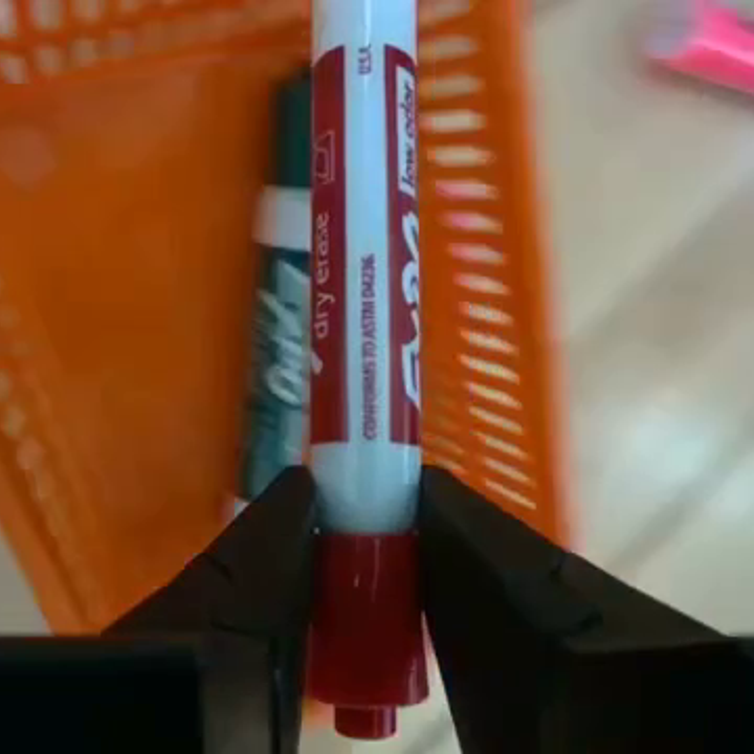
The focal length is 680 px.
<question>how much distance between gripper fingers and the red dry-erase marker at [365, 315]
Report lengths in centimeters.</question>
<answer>3.3 centimeters</answer>
